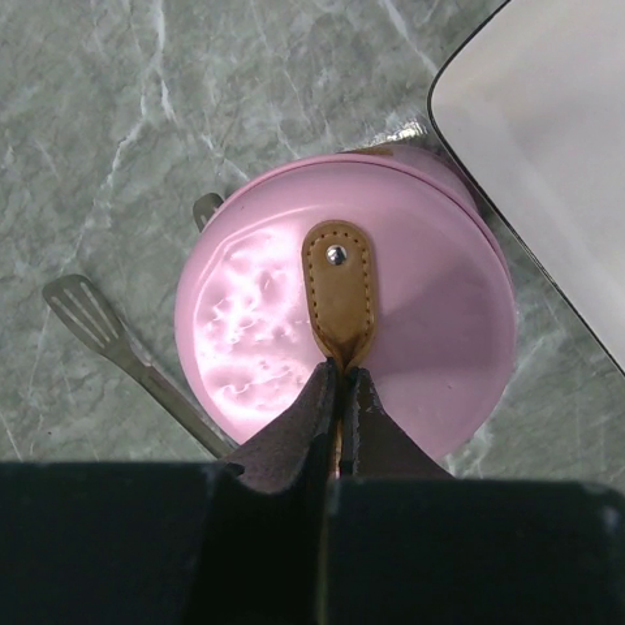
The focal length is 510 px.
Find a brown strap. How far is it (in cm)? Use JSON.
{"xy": [340, 293], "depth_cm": 14.6}
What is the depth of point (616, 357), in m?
0.285
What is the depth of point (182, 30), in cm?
29.2
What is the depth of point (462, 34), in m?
0.270
